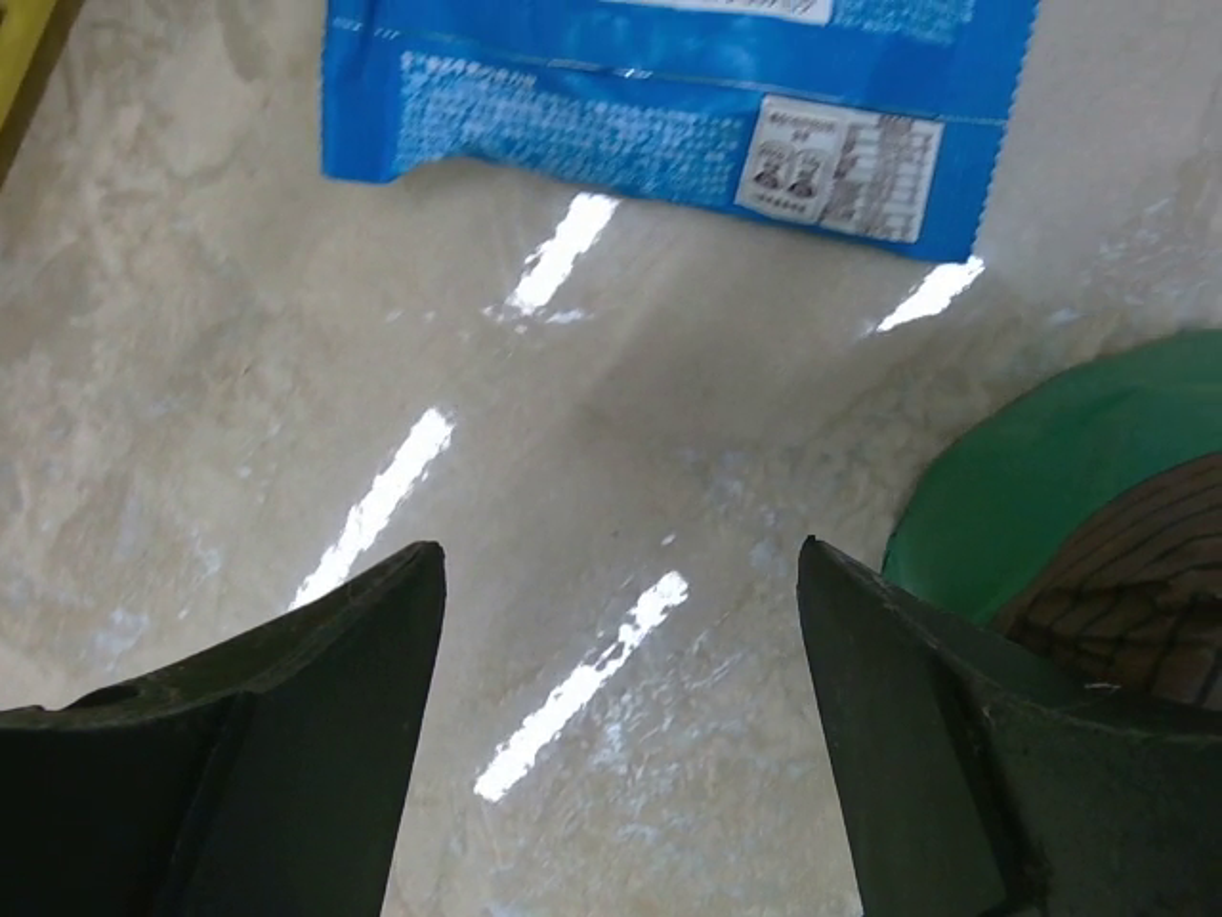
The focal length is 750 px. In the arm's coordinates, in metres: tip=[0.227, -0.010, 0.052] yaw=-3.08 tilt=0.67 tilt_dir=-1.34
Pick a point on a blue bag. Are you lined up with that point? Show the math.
Blue bag: at (669, 86)
Where the gripper would land if it went straight down: (644, 503)
Error right in the picture ≈ 0.009 m
Error up in the picture ≈ 0.090 m
Picture right, in the arm's axes = (cos(yaw), sin(yaw)) = (cos(-3.08), sin(-3.08)) = (-0.998, -0.062)
Picture up, in the arm's axes = (-sin(yaw), cos(yaw)) = (0.062, -0.998)
Move = error right · picture right + error up · picture up = 0.009 · (-0.998, -0.062) + 0.090 · (0.062, -0.998) = (-0.003, -0.090) m
New position = tip + move = (0.227, -0.010) + (-0.003, -0.090) = (0.224, -0.100) m
Length of the move = √((-0.003)² + (-0.090)²) = 0.090 m
Lined up (within 0.02 m)? 0.090 ≥ 0.02, so no
